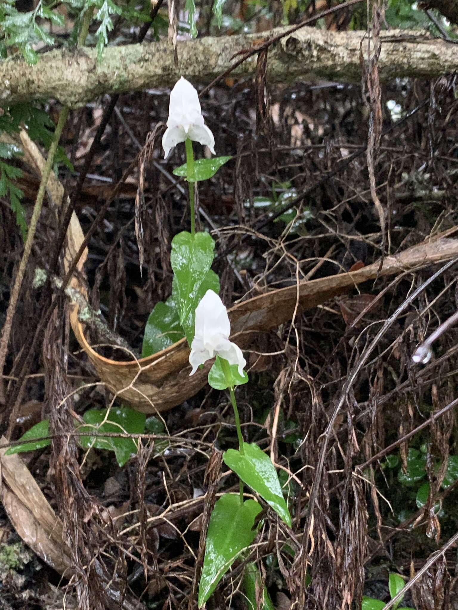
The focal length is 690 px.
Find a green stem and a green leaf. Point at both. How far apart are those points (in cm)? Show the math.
Green stem: at (236, 415), depth: about 25.5 cm
Green leaf: at (191, 275), depth: about 27.2 cm
Difference across the image: about 5.5 cm
Depth difference = 27.2 - 25.5 = 1.7 cm
Straight-line distance = sqrt(difference across the image^2 + depth difference^2) = sqrt(5.5^2 + 1.7^2) = 5.8 cm
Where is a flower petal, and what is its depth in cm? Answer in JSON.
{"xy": [212, 320], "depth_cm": 23.1}
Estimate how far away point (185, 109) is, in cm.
24.5
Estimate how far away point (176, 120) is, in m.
0.25
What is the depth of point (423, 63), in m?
0.31
